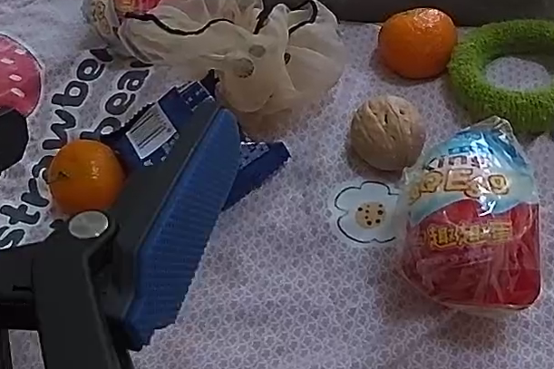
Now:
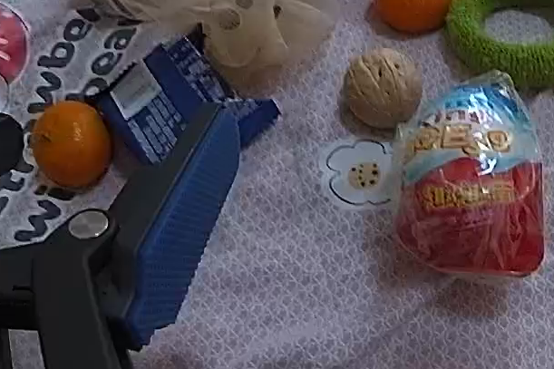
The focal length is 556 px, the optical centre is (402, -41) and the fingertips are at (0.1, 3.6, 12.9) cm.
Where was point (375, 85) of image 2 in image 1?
[381, 130]
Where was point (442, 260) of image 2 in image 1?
[444, 295]
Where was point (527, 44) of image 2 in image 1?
[525, 91]
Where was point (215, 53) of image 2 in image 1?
[228, 97]
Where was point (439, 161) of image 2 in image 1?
[442, 203]
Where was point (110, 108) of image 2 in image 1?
[125, 148]
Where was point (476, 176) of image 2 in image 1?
[477, 217]
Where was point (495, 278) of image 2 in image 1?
[495, 311]
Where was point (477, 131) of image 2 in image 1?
[478, 176]
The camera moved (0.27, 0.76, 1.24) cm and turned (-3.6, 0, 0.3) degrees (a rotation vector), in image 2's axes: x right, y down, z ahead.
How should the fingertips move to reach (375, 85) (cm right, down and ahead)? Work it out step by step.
Same point in image 1: (381, 130)
Lens distortion: small
Without the rotation = (381, 130) rotated by (3.6, 0, -0.3) degrees = (382, 93)
Disparity in y = 93 - 85 = 8 px, too small to triangulate
Depth by eye ≈ 22.1 cm
Right of the camera = (x - centre x) × depth / focal length = (375 - 402) × 22.1 / 556 = -1.1 cm
Down from the camera = (y - centre y) × depth / focal length = (85 - (-41)) × 22.1 / 556 = 5.0 cm
Offset = (right, down, depth) - fingertips = (-1.1, 5.0, 22.1) - (0.1, 3.6, 12.9) = (-1.2, 1.4, 9.2) cm
Is that point where the fingertips would close? no
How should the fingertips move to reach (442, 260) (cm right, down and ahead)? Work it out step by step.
Same point in image 1: (444, 295)
Lens distortion: too large to triangulate
Depth by eye ≈ 15.8 cm
Right of the camera ≈ 1.2 cm
Down from the camera ≈ 9.6 cm
Offset = (right, down, depth) - fingertips = (1.2, 9.6, 15.8) - (0.1, 3.6, 12.9) = (1.1, 6.0, 2.9) cm
Is that point where the fingertips would close? no
